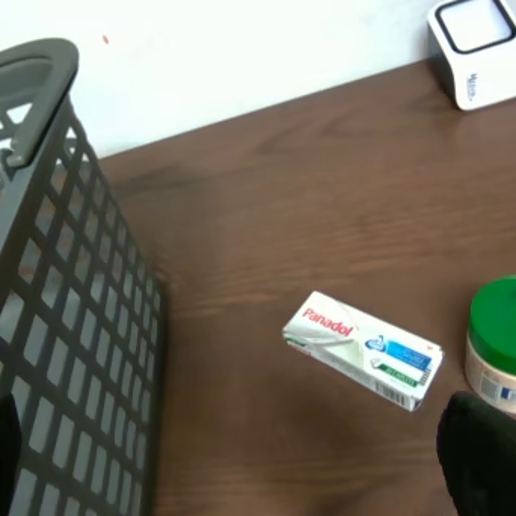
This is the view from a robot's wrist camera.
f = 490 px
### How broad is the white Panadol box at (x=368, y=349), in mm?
51 millimetres

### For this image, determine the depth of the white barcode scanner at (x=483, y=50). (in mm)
540 millimetres

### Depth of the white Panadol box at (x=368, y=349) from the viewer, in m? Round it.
0.39 metres

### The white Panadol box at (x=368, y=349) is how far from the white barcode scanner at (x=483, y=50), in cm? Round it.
38 centimetres

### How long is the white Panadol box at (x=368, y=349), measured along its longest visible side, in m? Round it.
0.12 metres

